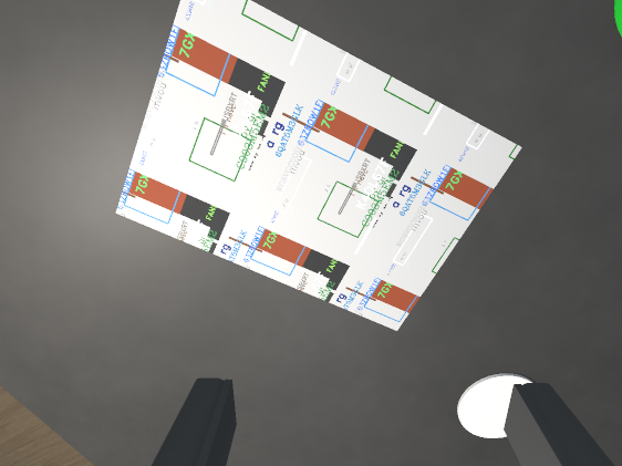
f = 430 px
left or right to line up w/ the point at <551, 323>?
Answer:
Right
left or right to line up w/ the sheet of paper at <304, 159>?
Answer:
Left
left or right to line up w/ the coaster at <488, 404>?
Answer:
Right
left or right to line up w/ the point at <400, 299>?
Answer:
Right
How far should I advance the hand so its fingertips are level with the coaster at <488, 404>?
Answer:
~30.7 centimetres
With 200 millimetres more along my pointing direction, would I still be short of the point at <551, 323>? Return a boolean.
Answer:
True
